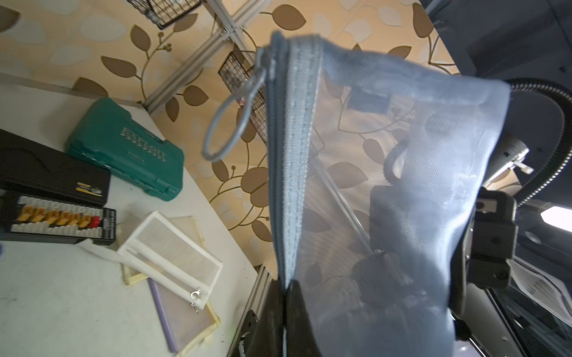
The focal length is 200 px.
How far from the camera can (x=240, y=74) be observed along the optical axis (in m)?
0.54

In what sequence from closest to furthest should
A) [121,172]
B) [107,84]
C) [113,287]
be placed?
[113,287] < [121,172] < [107,84]

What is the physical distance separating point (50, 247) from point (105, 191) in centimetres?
11.6

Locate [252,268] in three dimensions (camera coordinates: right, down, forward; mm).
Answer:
(-122, 314, 738)

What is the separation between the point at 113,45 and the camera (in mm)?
485

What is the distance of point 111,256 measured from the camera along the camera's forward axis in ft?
1.21

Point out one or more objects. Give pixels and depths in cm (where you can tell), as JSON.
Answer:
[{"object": "green case", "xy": [124, 148], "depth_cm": 46.1}, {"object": "pencil pouch", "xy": [386, 185]}]

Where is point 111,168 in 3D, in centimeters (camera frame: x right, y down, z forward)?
(-37.9, -1.9, 43.5)

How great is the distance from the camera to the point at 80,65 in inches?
18.69

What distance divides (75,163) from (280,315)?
1.672 ft

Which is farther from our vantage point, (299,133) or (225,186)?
(225,186)

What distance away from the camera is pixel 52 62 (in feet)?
1.42

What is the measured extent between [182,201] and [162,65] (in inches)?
16.19

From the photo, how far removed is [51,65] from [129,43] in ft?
0.53

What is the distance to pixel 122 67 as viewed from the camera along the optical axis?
549mm

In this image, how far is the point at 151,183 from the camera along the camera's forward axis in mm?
496

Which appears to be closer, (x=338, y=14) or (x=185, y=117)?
(x=338, y=14)

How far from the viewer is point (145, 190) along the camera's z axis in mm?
507
